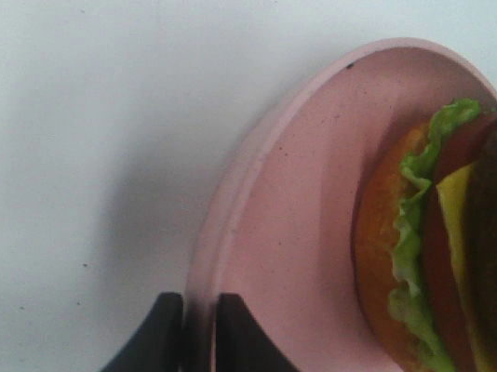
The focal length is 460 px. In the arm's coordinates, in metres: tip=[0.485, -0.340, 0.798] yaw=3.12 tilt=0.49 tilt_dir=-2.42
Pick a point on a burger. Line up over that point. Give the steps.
Burger: pixel (432, 252)
Where the gripper would land: (168, 300)
Offset right in the image ≈ 0.074 m
Offset up in the image ≈ 0.017 m
Image right, in the arm's axes = (cos(yaw), sin(yaw)) = (cos(3.12), sin(3.12)) = (-1.000, 0.022)
Image up, in the arm's axes = (-sin(yaw), cos(yaw)) = (-0.022, -1.000)
Move = offset right × image right + offset up × image up = 0.074 × (-1.000, 0.022) + 0.017 × (-0.022, -1.000) = (-0.074, -0.015) m
New position = tip + move = (0.485, -0.340) + (-0.074, -0.015) = (0.411, -0.355) m
Length of the move = √((-0.074)² + (-0.015)²) = 0.076 m
Already lined up (within 0.02 m)? 0.076 ≥ 0.02, so no
